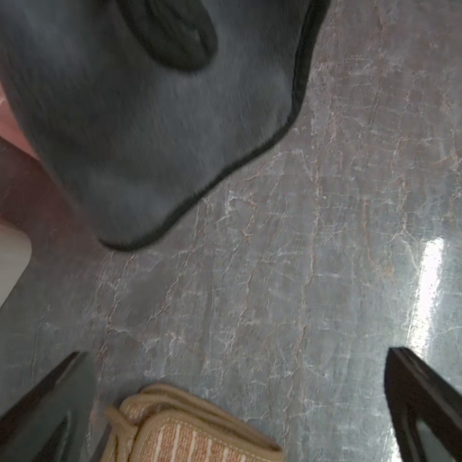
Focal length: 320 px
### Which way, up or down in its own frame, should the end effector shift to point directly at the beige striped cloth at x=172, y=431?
It's down.

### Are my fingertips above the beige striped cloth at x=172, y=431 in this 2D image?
Yes.

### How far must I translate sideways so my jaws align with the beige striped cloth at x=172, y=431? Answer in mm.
About 52 millimeters to the left, I think.

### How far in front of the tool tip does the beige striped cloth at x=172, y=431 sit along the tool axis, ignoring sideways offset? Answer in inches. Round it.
Roughly 3 inches.

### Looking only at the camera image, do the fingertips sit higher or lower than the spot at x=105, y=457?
In the camera image, the fingertips appear higher than the spot at x=105, y=457.

